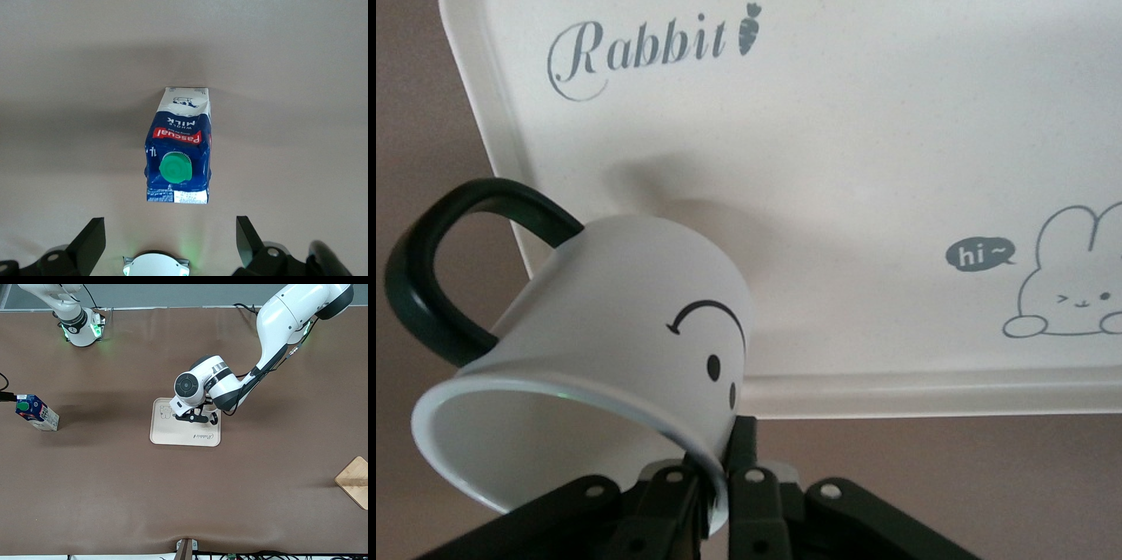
For this photo, is pixel column 672, row 385 or pixel column 713, row 252 closer to the camera? Answer in a sentence. Weighing pixel column 672, row 385 against pixel column 713, row 252 for camera distance, the nearer is pixel column 672, row 385.
If I'm looking through this camera, how far away is the white cup located at column 608, row 338? Use cm. Answer in a sentence. From where the picture was taken, the white cup located at column 608, row 338 is about 12.3 centimetres away.
Would you say the cream tray located at column 869, row 174 or pixel column 898, row 420 is farther from the camera? Answer in a sentence. Checking the cream tray located at column 869, row 174 against pixel column 898, row 420, the farther from the camera turns out to be pixel column 898, row 420.
